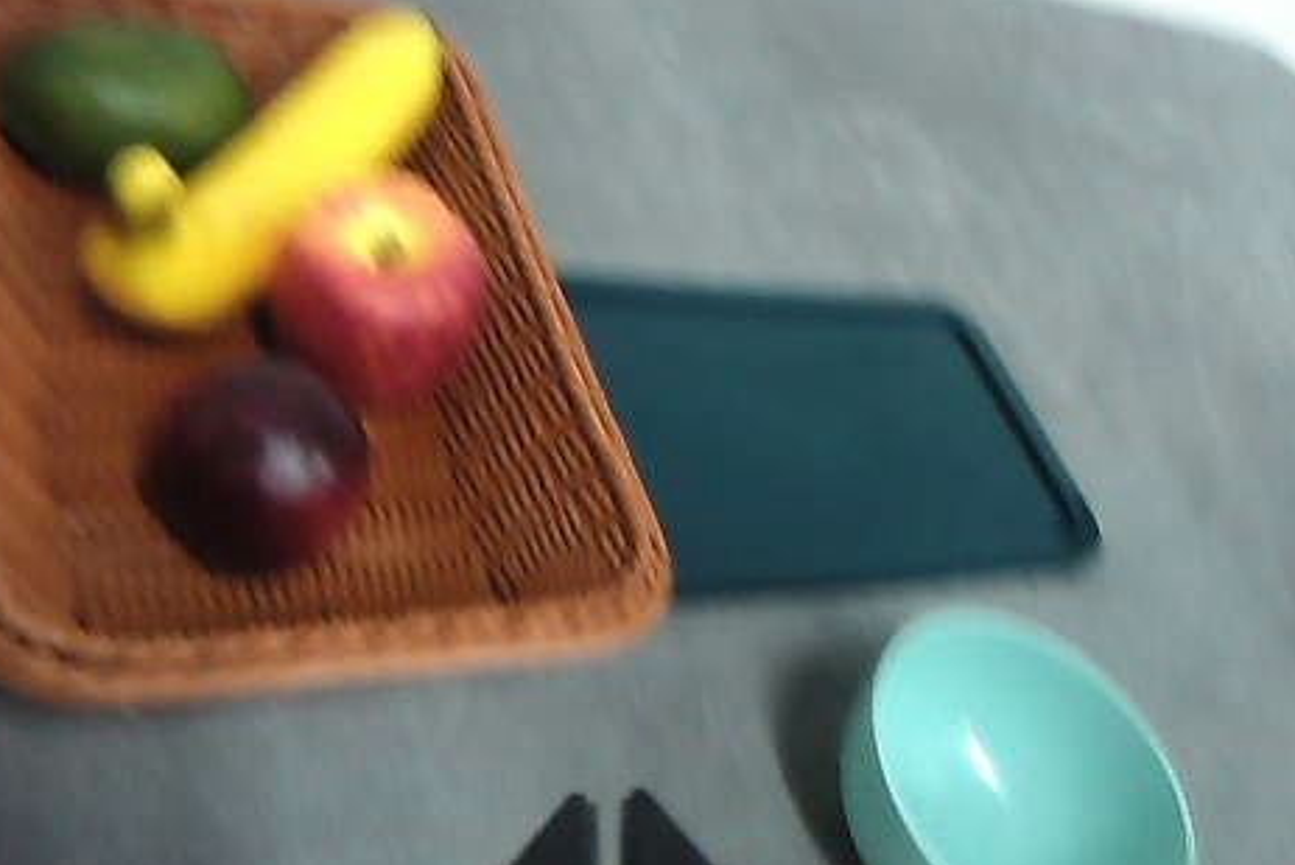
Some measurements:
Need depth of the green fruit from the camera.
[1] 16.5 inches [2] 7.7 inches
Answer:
1
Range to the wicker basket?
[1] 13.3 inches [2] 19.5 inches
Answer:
1
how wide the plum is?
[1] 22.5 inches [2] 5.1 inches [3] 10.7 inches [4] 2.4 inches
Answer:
4
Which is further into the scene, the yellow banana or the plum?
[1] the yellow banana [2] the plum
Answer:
1
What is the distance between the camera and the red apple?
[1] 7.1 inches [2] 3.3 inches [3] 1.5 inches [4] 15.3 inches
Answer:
4
